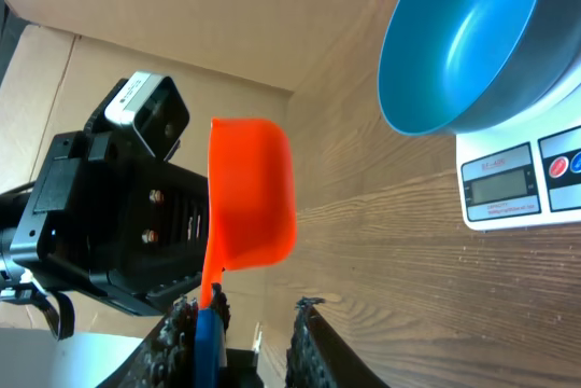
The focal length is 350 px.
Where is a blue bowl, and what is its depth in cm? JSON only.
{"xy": [477, 54], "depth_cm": 31.8}
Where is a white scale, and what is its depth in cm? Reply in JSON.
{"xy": [527, 160], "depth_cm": 27.1}
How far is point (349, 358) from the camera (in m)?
0.064
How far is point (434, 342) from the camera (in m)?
0.358
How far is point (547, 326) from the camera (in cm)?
25.7
